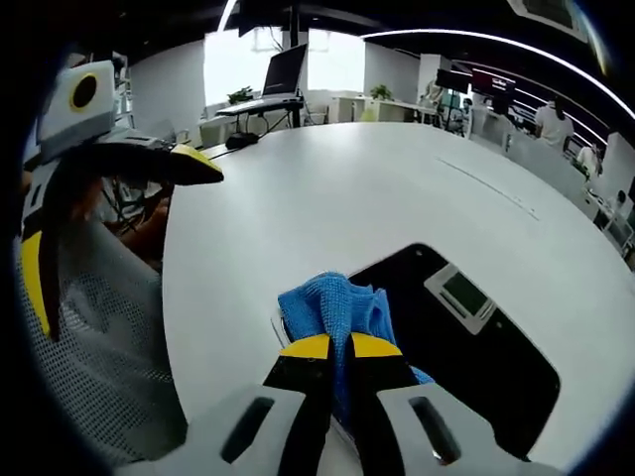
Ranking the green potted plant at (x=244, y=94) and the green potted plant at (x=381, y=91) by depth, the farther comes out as the green potted plant at (x=381, y=91).
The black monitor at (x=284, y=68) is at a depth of 0.646 metres.
